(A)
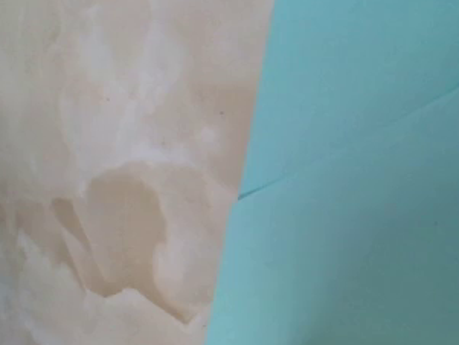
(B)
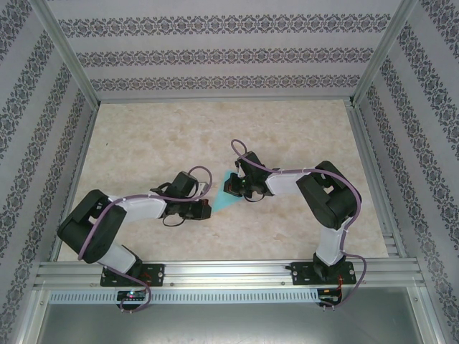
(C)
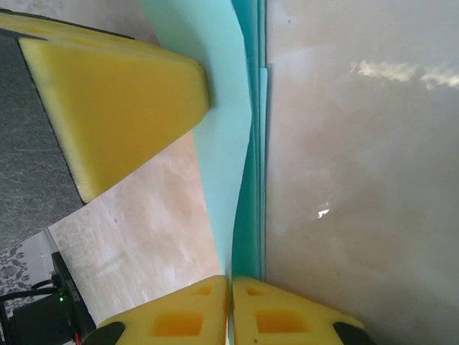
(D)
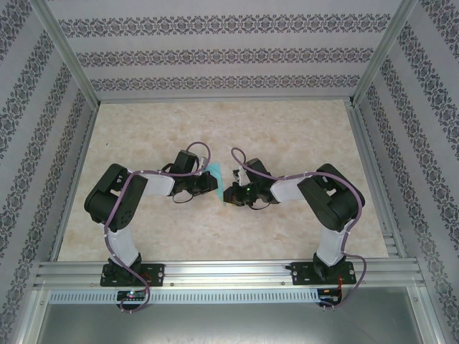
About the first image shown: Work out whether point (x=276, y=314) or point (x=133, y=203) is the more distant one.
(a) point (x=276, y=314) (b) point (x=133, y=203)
b
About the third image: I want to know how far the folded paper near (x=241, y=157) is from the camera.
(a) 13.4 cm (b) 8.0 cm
b
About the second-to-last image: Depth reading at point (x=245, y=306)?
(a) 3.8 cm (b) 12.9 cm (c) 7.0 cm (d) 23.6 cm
c
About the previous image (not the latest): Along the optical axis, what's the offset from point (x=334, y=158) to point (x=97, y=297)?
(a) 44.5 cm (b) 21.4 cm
b
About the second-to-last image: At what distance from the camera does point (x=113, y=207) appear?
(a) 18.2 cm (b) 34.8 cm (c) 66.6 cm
a
